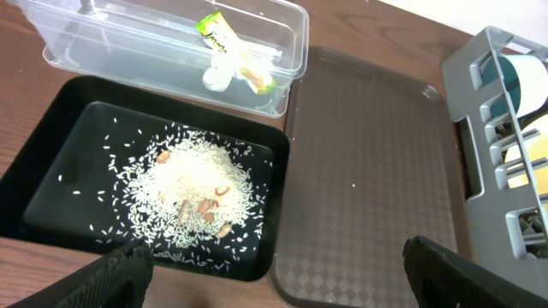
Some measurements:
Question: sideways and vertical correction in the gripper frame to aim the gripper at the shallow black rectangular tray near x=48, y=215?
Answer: The sideways and vertical offset from the gripper's axis to the shallow black rectangular tray near x=48, y=215 is 237 mm to the left and 111 mm down.

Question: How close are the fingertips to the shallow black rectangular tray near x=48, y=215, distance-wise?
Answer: The shallow black rectangular tray near x=48, y=215 is 306 mm away.

